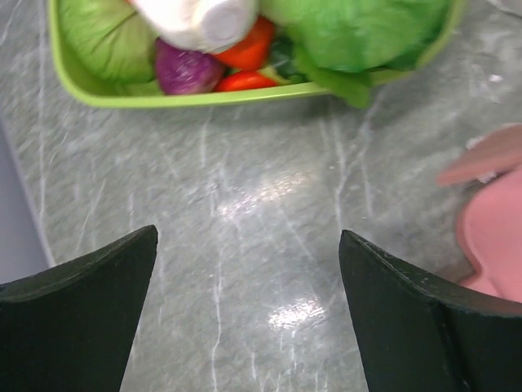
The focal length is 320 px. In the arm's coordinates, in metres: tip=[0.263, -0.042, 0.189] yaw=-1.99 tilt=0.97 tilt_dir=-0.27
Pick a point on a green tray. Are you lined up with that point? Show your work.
Green tray: at (99, 93)
Going straight down, the gripper lands at: (293, 228)
Offset right in the picture ≈ -0.181 m
Offset up in the picture ≈ 0.128 m
Picture right, in the arm's axes = (cos(yaw), sin(yaw)) = (cos(-1.99), sin(-1.99)) = (-0.407, -0.913)
Picture up, in the arm's axes = (-sin(yaw), cos(yaw)) = (0.913, -0.407)
Move = offset right × picture right + offset up × picture up = -0.181 × (-0.407, -0.913) + 0.128 × (0.913, -0.407) = (0.191, 0.113) m
New position = tip + move = (0.263, -0.042) + (0.191, 0.113) = (0.454, 0.071) m
Length of the move = √(0.191² + 0.113²) = 0.222 m
Lined up (within 0.02 m)? 0.222 ≥ 0.02, so no
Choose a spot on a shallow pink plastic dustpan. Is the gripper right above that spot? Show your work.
Shallow pink plastic dustpan: at (490, 220)
Going straight down, the gripper lands at: (293, 228)
Offset right in the picture ≈ 0.178 m
Offset up in the picture ≈ 0.009 m
Picture right, in the arm's axes = (cos(yaw), sin(yaw)) = (cos(-1.99), sin(-1.99)) = (-0.407, -0.913)
Picture up, in the arm's axes = (-sin(yaw), cos(yaw)) = (0.913, -0.407)
Move = offset right × picture right + offset up × picture up = 0.178 × (-0.407, -0.913) + 0.009 × (0.913, -0.407) = (-0.064, -0.166) m
New position = tip + move = (0.263, -0.042) + (-0.064, -0.166) = (0.199, -0.208) m
Length of the move = √((-0.064)² + (-0.166)²) = 0.178 m
Lined up (within 0.02 m)? 0.178 ≥ 0.02, so no
